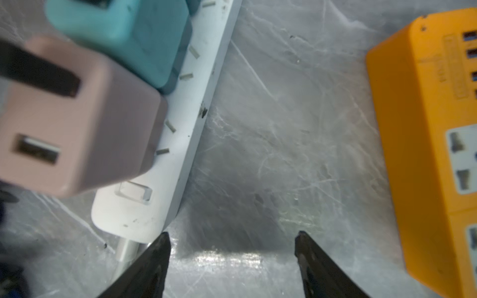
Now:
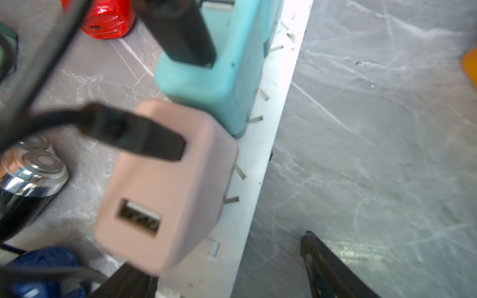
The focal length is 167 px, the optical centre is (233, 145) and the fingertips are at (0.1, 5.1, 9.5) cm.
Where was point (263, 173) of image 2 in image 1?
[193, 127]
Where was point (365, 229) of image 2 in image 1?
[265, 177]
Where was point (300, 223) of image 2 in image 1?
[216, 168]
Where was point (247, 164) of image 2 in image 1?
[177, 118]
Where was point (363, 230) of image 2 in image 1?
[263, 178]
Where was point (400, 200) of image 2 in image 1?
[295, 158]
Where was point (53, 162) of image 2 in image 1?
out of view
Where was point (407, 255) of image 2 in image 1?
[290, 198]
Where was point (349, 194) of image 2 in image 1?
[260, 149]
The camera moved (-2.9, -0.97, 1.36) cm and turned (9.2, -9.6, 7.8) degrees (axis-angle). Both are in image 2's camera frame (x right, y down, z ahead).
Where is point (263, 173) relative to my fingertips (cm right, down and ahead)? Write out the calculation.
Match in image 1: (193, 127)
Lens distortion: small
Corrected for the turn = (193, 127) rotated by (-9.2, 9.6, -7.8) degrees = (222, 158)
Parallax in x = 222 − 263 = -41 px
Pixels from centre = 222 − 233 = -11 px
Depth = (focal length × move right − pixels from centre × move ahead) ÷ parallax = (167 × (-2.9) − (-11) × 1.36) ÷ (-41) = (-484.3 − (-14.96)) ÷ (-41) = -469.34 ÷ (-41) = 11.4 cm
Right of the camera ≈ 2.1 cm
Down from the camera ≈ 1.7 cm
Offset = (right, down, depth) − fingertips = (2.1, 1.7, 11.4) − (0.1, 5.1, 9.5) = (2.0, -3.4, 1.9) cm
Is that point where the fingertips would close? no
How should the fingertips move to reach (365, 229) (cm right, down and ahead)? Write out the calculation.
Match in image 1: (265, 177)
Lens distortion: small
Corrected for the turn = (265, 177) rotated by (-9.2, 9.6, -7.8) degrees = (304, 201)
Parallax in x = 304 − 365 = -61 px
Pixels from centre = 304 − 233 = 71 px
Depth = (focal length × move right − pixels from centre × move ahead) ÷ parallax = (167 × (-2.9) − 71 × 1.36) ÷ (-61) = (-484.3 − 96.56) ÷ (-61) = -580.86 ÷ (-61) = 9.5 cm
Right of the camera ≈ 7.5 cm
Down from the camera ≈ 4.5 cm
Offset = (right, down, depth) − fingertips = (7.5, 4.5, 9.5) − (0.1, 5.1, 9.5) = (7.4, -0.6, 0.0) cm
Is that point where the fingertips would close? no
